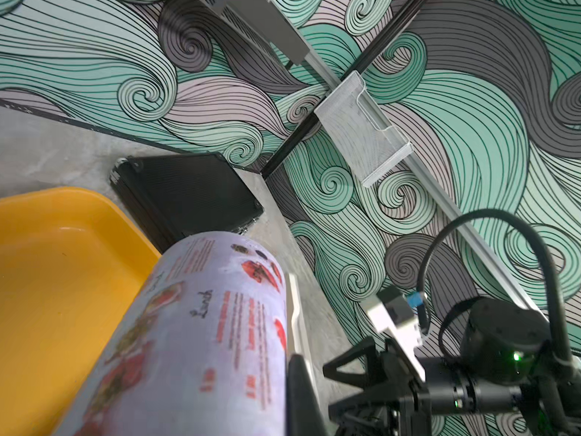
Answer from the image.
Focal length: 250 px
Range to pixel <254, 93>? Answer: The camera is 69.1 cm from pixel <254, 93>.
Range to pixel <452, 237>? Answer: The camera is 64.1 cm from pixel <452, 237>.
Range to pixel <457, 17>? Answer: The camera is 64.5 cm from pixel <457, 17>.
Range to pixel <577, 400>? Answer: The camera is 24.6 cm from pixel <577, 400>.
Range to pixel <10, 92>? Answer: The camera is 43.2 cm from pixel <10, 92>.
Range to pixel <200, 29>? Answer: The camera is 50.9 cm from pixel <200, 29>.
